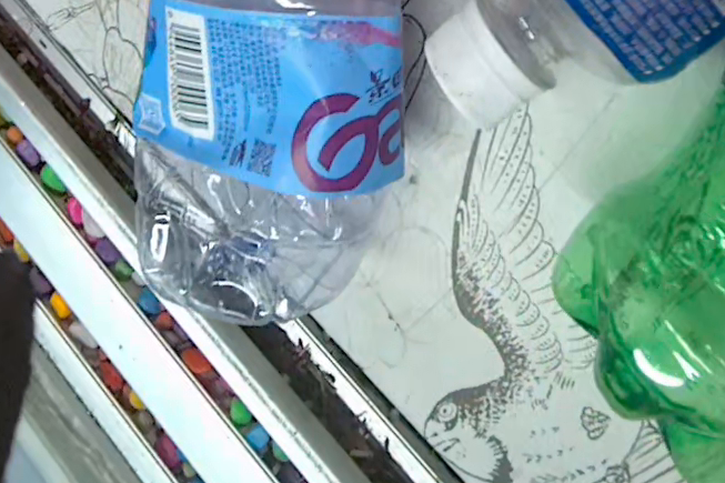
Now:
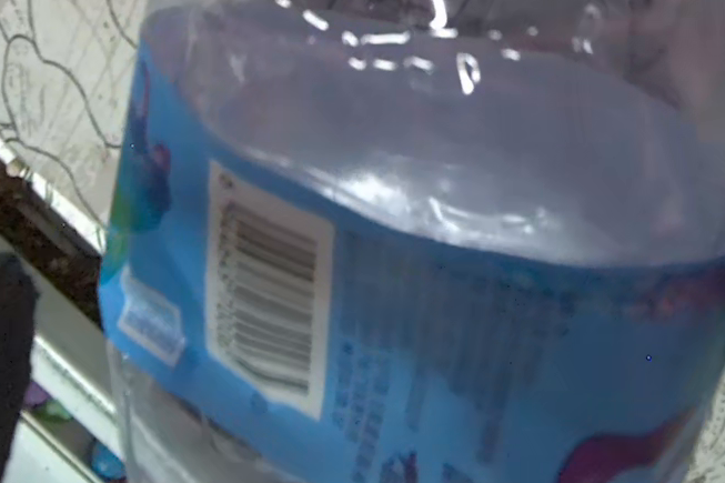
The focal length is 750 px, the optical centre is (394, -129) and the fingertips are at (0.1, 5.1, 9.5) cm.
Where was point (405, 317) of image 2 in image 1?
[236, 64]
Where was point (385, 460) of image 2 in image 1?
[234, 147]
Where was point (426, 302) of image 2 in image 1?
[240, 50]
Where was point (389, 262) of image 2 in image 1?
[225, 31]
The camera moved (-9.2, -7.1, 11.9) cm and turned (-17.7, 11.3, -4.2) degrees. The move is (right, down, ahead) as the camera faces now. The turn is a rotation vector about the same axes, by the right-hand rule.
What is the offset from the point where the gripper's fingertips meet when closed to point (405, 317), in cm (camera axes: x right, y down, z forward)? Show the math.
Match in image 1: (236, 64)
Lens distortion: small
Without the rotation = (236, 64) rotated by (17.7, -11.3, 4.2) degrees = (73, -186)
Parallax in y = -186 - 317 = -503 px
Pixels from centre = -186 - (-129) = -57 px
Depth = (focal length * move down - pixels from centre * move ahead) / parallax = (750 * (-7.1) - (-57) * 11.9) / (-503) = (-5325 - (-678.3)) / (-503) = -4646.7 / (-503) = 9.2 cm
Right of the camera: about 0.1 cm
Down from the camera: about 5.1 cm
From the fingertips = (right, down, depth) - fingertips = (0.1, 5.1, 9.2) - (0.1, 5.1, 9.5) = (0.0, 0.0, -0.3) cm
Between the fingers? yes
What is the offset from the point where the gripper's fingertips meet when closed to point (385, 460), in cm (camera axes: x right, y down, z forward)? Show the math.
Match in image 1: (234, 147)
Lens distortion: small
Without the rotation = (234, 147) rotated by (17.7, -11.3, 4.2) degrees = (73, -105)
Parallax in y = -105 - 460 = -565 px
Pixels from centre = -105 - (-129) = 24 px
Depth = (focal length * move down - pixels from centre * move ahead) / parallax = (750 * (-7.1) - 24 * 11.9) / (-565) = (-5325 - 285.6) / (-565) = -5610.6 / (-565) = 9.9 cm
Right of the camera: about -0.1 cm
Down from the camera: about 7.3 cm
From the fingertips = (right, down, depth) - fingertips = (-0.1, 7.3, 9.9) - (0.1, 5.1, 9.5) = (-0.2, 2.2, 0.4) cm
Between the fingers? no
